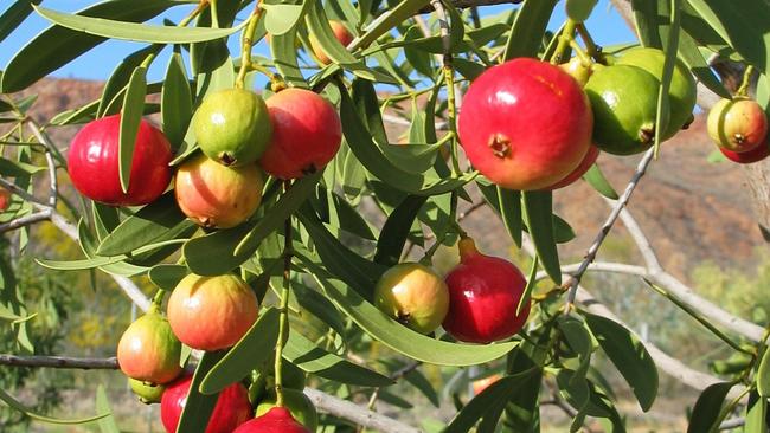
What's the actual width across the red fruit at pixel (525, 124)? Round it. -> Approx. 1 in
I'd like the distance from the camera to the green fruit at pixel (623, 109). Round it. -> Approx. 11 in
